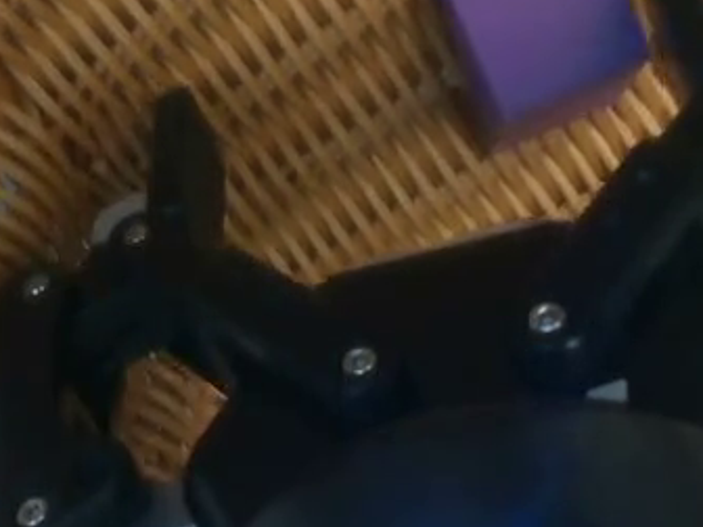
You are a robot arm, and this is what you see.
(1) Is it the point at (371, 396) or the point at (197, 47) that's farther from the camera?
Solution: point at (197, 47)
(2) Tell me the distance between the camera and the point at (622, 84). [centimeters]
Solution: 25.1
(3) Does the point at (111, 42) lie farther from the camera than the point at (658, 126)? True or false?
Solution: false
(4) Please report the distance between the lens and the point at (448, 105). [centimeters]
Solution: 27.4
